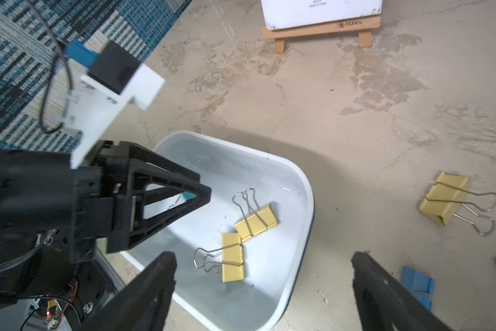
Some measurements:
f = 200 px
How much does the wrist need to advance for the fingertips to be even with the yellow binder clip near (x=446, y=195)?
0.116 meters
Say whether the yellow binder clip near (x=446, y=195) is left of the gripper.
No
